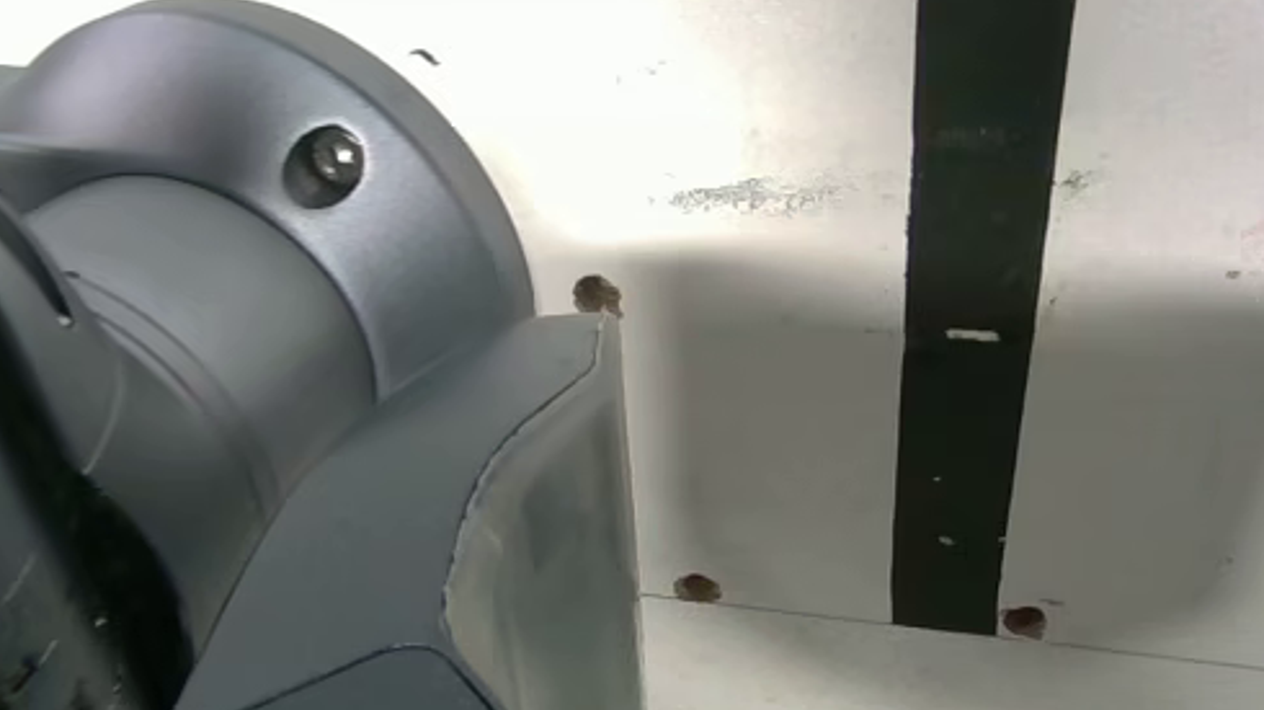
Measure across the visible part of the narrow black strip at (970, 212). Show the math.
True span ≈ 2.0 cm
Edges: (908, 210), (1047, 216)
Apparent span = sqrt((1047 - 908)^2 + (216 - 210)^2) = 139 px
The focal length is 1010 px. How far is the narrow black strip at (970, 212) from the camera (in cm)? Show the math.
Depth = focal length * true span / apparent span = 1010 * 2.0 / 139 = 14.5 cm
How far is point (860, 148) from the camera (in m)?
0.149
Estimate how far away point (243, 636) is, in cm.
7.7
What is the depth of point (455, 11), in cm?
15.4
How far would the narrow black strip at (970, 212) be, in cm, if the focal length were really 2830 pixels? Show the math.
Depth = focal length * true span / apparent span = 2830 * 2.0 / 139 = 40.7 cm
